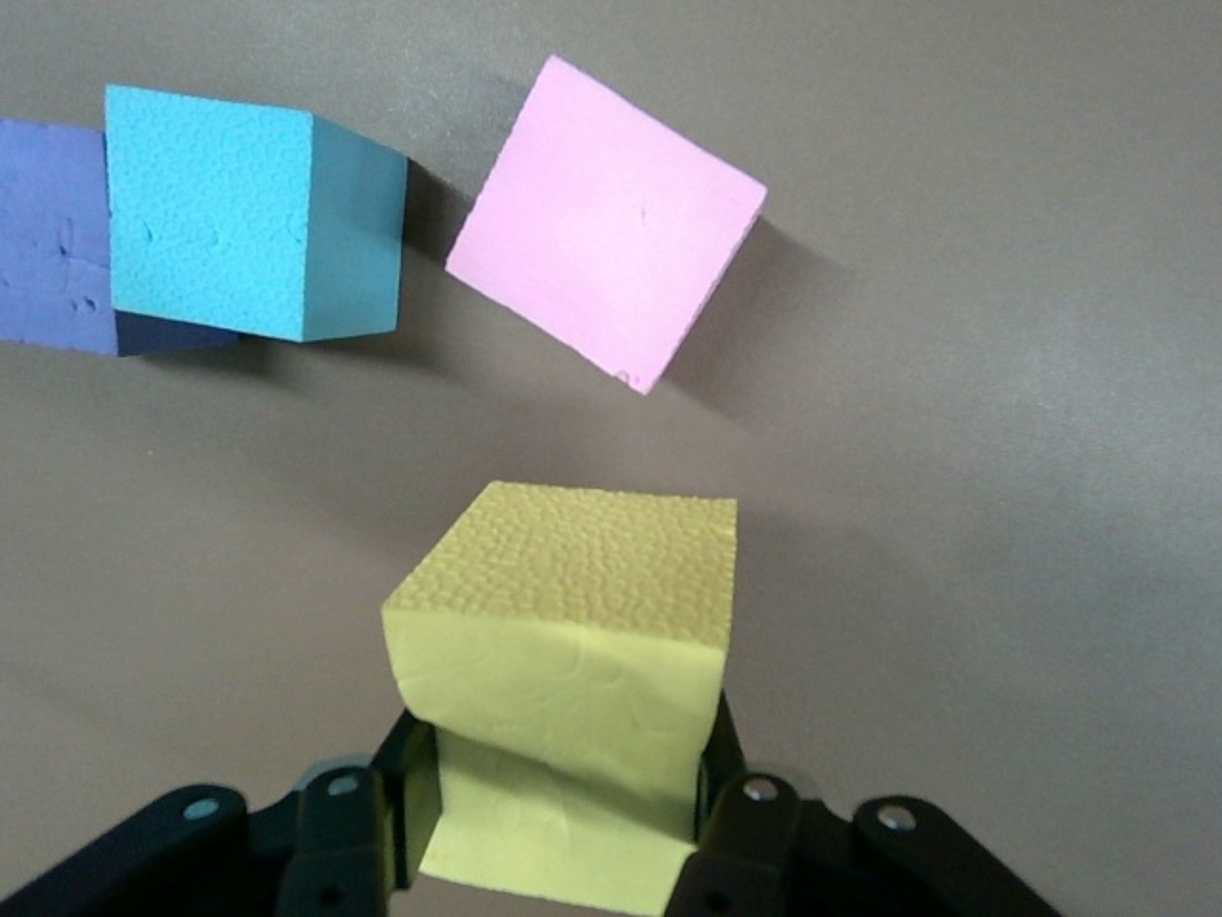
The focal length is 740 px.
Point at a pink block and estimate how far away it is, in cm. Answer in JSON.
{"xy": [608, 220], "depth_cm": 18.7}
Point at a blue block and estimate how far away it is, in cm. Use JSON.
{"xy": [249, 220], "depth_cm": 19.7}
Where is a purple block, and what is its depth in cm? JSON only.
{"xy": [60, 239], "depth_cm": 20.8}
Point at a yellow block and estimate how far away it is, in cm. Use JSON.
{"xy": [573, 669], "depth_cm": 12.5}
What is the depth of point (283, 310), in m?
0.202
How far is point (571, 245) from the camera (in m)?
0.190
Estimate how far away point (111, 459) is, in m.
0.287
